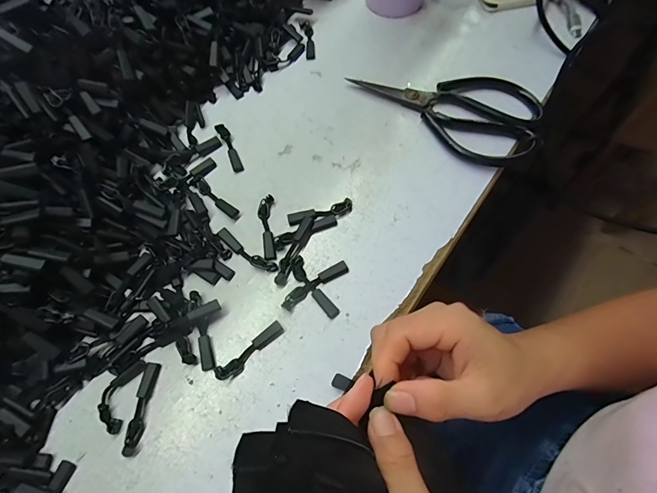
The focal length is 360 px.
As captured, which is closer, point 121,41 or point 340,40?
point 121,41

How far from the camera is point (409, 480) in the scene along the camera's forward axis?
0.575ft

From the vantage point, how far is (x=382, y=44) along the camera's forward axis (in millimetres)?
384

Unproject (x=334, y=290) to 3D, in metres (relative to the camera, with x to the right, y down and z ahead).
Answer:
(0.004, 0.034, 0.278)

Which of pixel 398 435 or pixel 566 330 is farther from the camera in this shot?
pixel 566 330

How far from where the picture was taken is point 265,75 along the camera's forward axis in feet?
1.211

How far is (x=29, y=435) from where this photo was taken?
0.237m

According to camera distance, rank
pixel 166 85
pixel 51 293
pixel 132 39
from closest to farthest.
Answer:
pixel 51 293
pixel 132 39
pixel 166 85

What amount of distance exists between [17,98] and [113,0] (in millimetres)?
111

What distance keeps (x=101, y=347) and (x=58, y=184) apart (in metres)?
0.128

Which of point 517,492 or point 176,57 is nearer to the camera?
point 517,492

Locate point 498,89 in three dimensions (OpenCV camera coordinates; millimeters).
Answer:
(163, -151, 346)

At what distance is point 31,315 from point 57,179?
0.104m

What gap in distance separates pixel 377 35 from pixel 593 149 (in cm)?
85.8

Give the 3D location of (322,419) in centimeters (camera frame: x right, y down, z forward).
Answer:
(-0.3, 7.8, 16.2)

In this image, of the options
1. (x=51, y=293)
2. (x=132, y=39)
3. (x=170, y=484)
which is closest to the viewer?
(x=170, y=484)

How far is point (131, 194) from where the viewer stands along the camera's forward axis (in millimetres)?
299

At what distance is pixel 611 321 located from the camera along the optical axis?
0.823ft

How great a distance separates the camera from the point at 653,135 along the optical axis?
0.802 m

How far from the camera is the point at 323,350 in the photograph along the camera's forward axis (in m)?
0.262

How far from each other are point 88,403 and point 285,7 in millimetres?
420

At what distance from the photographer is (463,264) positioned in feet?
2.383

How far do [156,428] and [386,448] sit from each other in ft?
0.525
